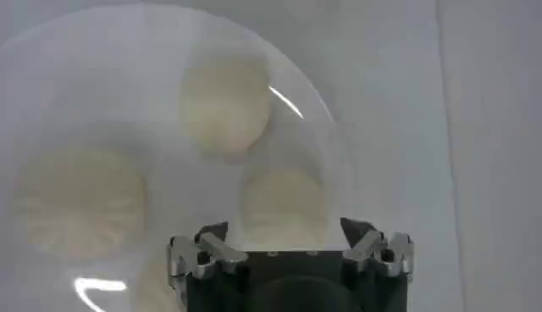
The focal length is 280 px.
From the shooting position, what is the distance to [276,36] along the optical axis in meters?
0.280

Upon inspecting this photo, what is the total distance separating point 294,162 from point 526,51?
1.157 ft

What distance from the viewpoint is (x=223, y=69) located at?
9.77 inches

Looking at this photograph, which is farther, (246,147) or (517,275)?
(517,275)

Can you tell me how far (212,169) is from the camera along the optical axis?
0.246 meters

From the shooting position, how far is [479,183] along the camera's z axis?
13.76 inches

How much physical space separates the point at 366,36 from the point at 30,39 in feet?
1.031

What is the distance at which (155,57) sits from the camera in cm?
22.9

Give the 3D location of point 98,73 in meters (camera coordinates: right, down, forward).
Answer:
(-0.138, -0.068, 0.215)

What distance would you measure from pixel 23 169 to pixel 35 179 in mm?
10

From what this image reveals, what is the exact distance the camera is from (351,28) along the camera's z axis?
31.4cm

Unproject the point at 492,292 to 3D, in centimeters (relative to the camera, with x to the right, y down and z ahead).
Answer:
(27.9, 16.8, 34.7)

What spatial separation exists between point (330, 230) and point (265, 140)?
11.4 cm

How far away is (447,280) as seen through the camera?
0.340 m

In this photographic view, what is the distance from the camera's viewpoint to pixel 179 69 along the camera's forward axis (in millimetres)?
236

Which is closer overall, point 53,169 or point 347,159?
point 53,169

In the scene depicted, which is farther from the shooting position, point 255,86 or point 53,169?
point 255,86

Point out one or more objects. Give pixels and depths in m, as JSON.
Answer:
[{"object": "plate", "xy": [50, 86], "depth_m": 0.204}]
